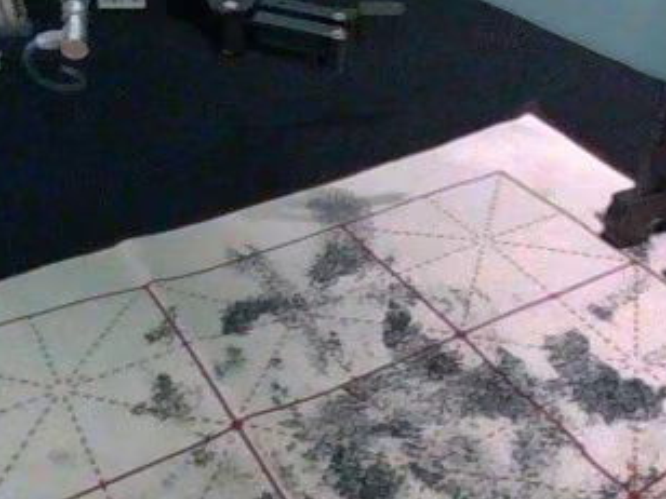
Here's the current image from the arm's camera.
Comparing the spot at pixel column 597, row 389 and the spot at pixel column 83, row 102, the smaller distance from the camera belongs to the spot at pixel column 597, row 389.
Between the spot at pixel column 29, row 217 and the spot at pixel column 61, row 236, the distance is 2.6 cm.
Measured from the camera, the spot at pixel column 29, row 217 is 43.5 cm away.
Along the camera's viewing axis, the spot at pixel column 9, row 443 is 30.9 cm out.
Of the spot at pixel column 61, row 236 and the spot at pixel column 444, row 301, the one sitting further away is the spot at pixel column 61, row 236.
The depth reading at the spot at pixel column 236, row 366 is 33.7 cm.
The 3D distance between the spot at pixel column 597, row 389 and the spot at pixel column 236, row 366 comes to 14.0 cm.
